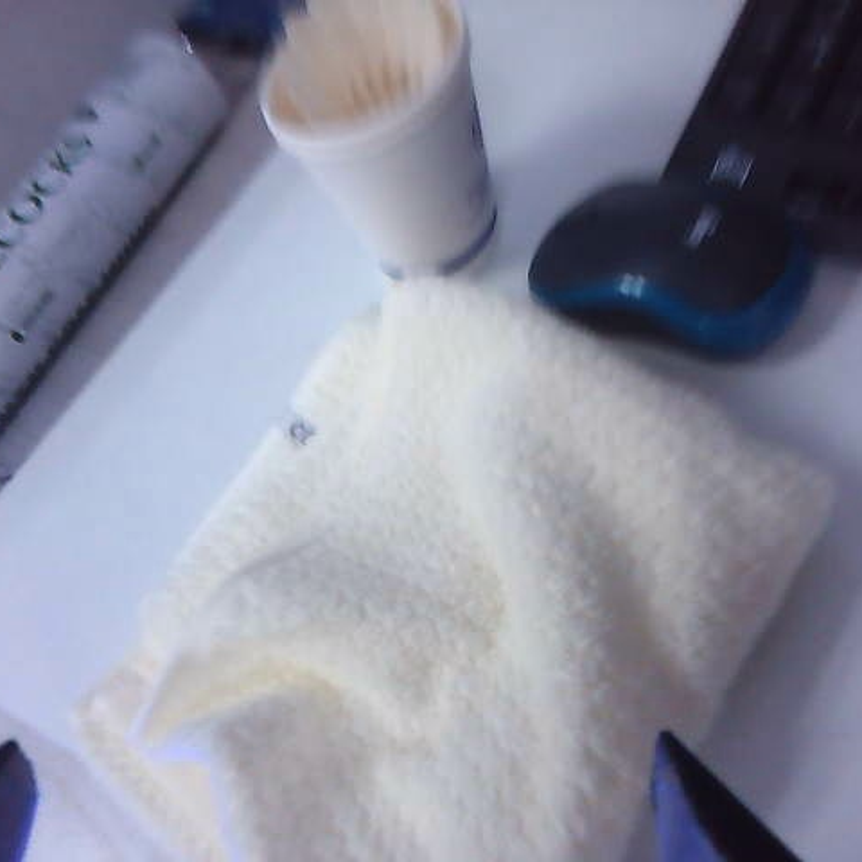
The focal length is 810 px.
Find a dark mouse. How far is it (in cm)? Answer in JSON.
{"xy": [681, 270], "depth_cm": 26.7}
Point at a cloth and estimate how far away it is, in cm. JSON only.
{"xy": [501, 593], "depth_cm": 22.0}
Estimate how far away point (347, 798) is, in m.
0.207
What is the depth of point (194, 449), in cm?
33.9
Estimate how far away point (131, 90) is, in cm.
48.3
